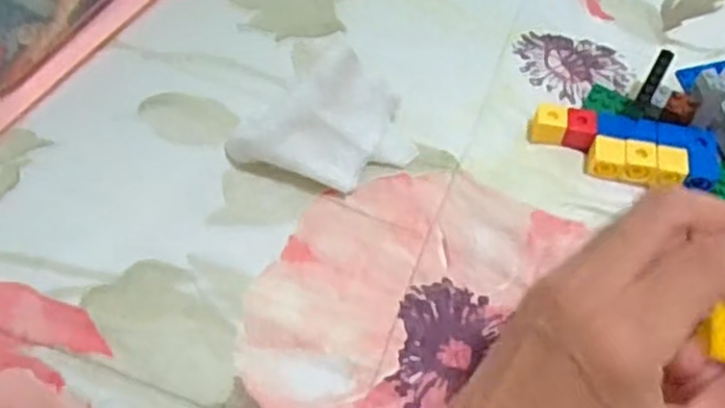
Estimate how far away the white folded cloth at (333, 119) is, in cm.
38.8
